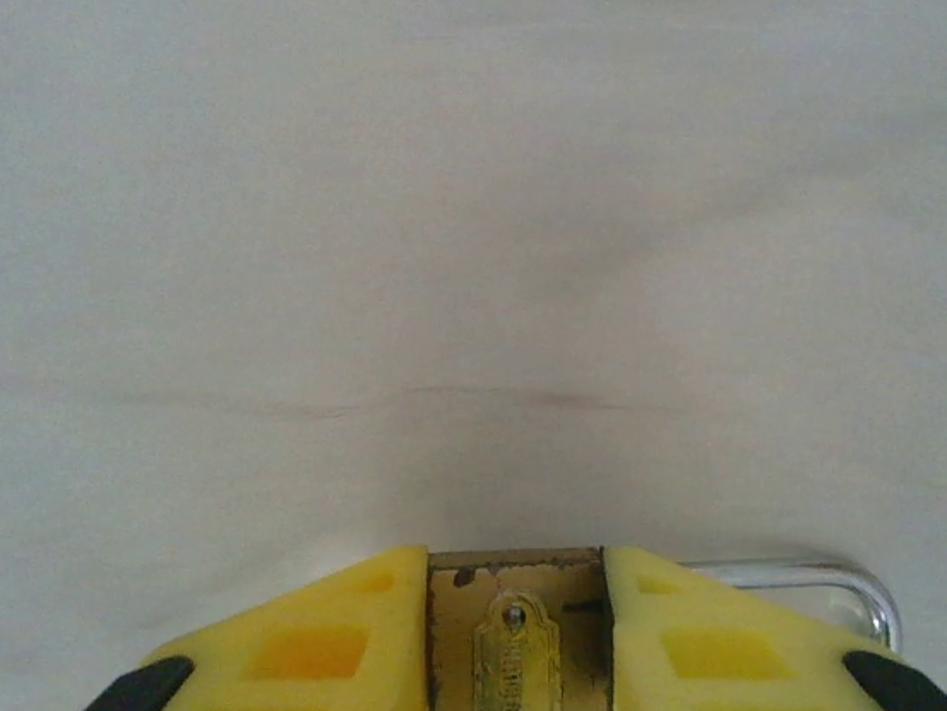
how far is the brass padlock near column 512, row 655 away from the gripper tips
around 14 mm
